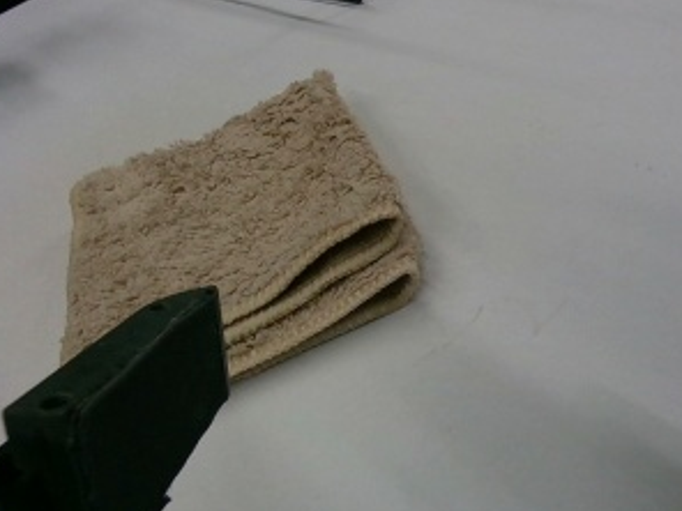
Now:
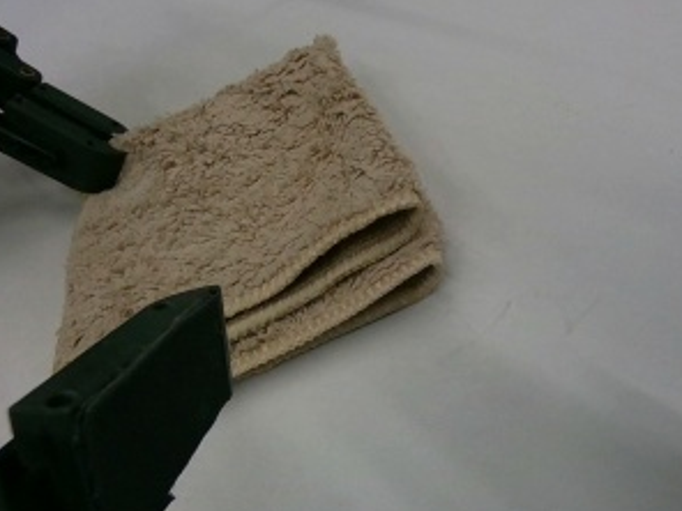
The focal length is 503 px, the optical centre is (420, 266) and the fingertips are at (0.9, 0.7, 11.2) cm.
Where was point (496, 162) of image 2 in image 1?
[474, 178]
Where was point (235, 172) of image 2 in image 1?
[234, 190]
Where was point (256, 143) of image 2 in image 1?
[255, 165]
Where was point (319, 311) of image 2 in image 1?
[304, 319]
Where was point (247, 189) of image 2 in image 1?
[245, 206]
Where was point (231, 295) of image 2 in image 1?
[229, 304]
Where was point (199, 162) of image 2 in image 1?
[203, 187]
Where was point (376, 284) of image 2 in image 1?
[356, 292]
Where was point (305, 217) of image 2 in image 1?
[297, 230]
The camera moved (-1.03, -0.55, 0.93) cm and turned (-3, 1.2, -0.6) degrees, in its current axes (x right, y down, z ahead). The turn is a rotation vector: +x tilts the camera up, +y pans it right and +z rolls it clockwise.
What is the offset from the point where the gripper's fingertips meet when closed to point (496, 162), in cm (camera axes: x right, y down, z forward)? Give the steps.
In image 1: (474, 178)
Lens distortion: small
Without the rotation = (474, 178) rotated by (3, -1.2, 0.6) degrees = (465, 151)
Shift in x = 465 - 496 = -31 px
Pixels from centre = 465 - 420 = 45 px
Depth = (focal length * move right - pixels from centre * move ahead) / shift = (503 * (-1.03) - 45 * 0.93) / (-31) = (-518.09 - 41.85) / (-31) = -559.94 / (-31) = 18.1 cm
Right of the camera = (x - centre x) * depth / focal length = (496 - 420) * 18.1 / 503 = 2.7 cm
Down from the camera = (y - centre y) * depth / focal length = (162 - 266) * 18.1 / 503 = -3.7 cm
Offset = (right, down, depth) - fingertips = (2.7, -3.7, 18.1) - (0.9, 0.7, 11.2) = (1.8, -4.4, 6.9) cm
Is that point where the fingertips would close? no
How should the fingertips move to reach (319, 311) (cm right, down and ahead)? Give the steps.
In image 1: (304, 319)
Lens distortion: small
Without the rotation = (304, 319) rotated by (3, -1.2, 0.6) degrees = (293, 291)
Shift in x = 293 - 319 = -26 px
Pixels from centre = 293 - 420 = -127 px
Depth = (focal length * move right - pixels from centre * move ahead) / shift = (503 * (-1.03) - (-127) * 0.93) / (-26) = (-518.09 - (-118.11)) / (-26) = -399.98 / (-26) = 15.4 cm
Right of the camera = (x - centre x) * depth / focal length = (319 - 420) * 15.4 / 503 = -3.1 cm
Down from the camera = (y - centre y) * depth / focal length = (311 - 266) * 15.4 / 503 = 1.4 cm
Offset = (right, down, depth) - fingertips = (-3.1, 1.4, 15.4) - (0.9, 0.7, 11.2) = (-4.0, 0.7, 4.2) cm
Is that point where the fingertips would close? no
